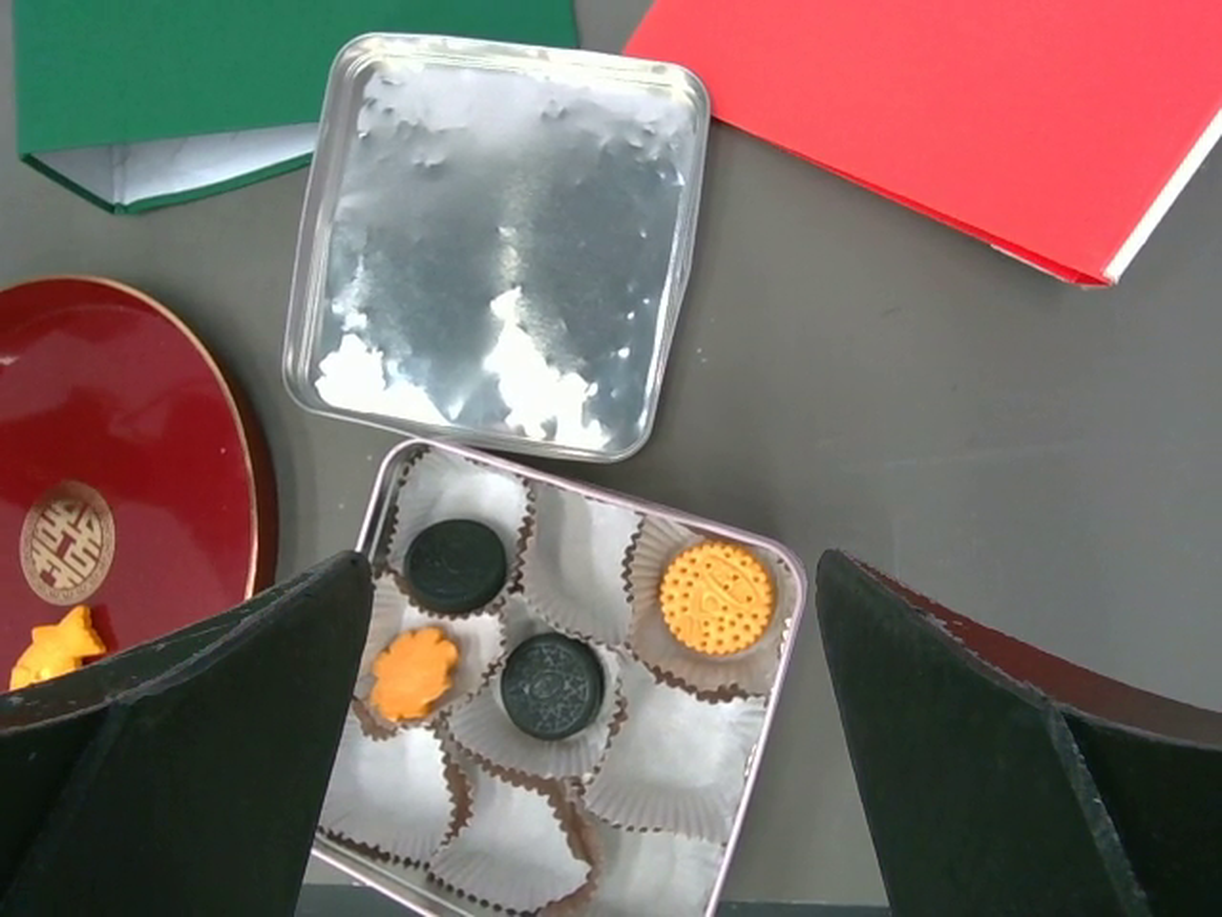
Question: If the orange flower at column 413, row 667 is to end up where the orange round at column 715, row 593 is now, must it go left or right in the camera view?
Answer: Right

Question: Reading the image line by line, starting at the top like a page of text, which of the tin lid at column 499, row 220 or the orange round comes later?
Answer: The orange round

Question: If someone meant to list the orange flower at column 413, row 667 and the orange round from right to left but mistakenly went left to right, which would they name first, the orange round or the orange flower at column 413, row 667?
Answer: The orange flower

